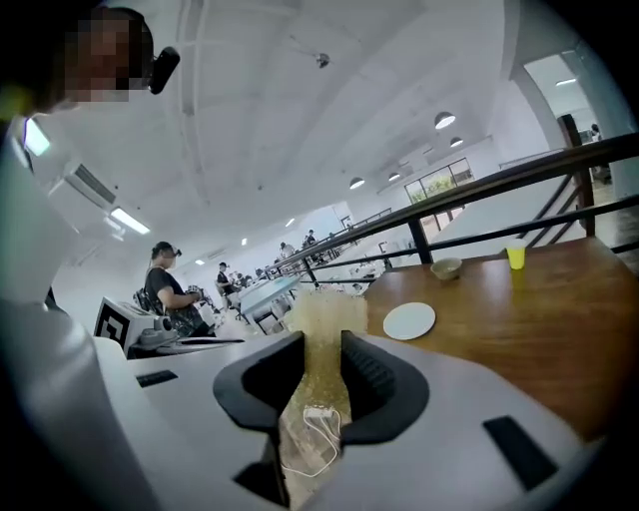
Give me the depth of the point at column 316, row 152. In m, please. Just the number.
3.53
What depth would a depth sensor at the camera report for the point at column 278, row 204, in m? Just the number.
4.23
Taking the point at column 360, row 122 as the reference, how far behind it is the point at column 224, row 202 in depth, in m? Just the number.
0.64
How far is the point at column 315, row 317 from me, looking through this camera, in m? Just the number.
0.11
